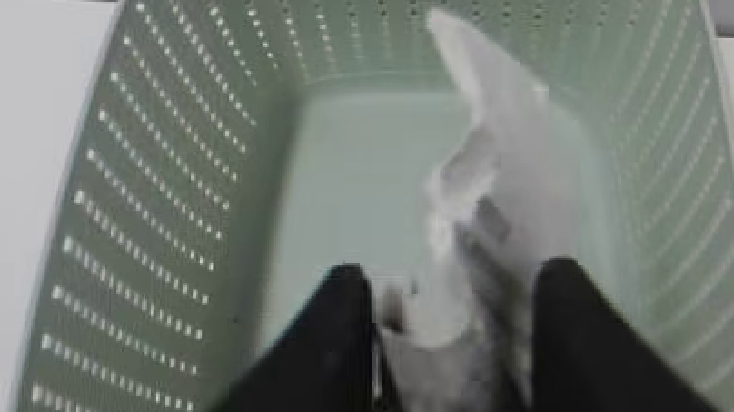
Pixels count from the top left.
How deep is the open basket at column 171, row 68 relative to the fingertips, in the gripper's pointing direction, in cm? 13.3 cm
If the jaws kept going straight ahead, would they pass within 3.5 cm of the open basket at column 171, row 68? no
